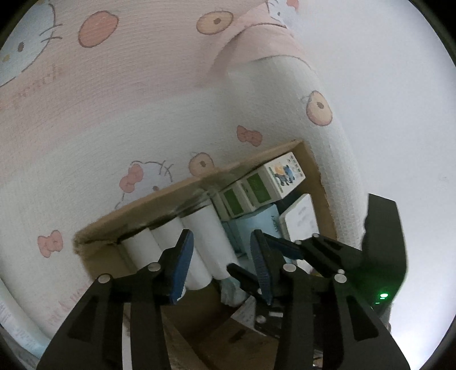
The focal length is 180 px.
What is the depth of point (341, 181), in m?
0.254
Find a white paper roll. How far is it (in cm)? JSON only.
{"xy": [213, 244], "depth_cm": 21.0}
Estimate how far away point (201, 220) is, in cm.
20.9
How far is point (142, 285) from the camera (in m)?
0.068
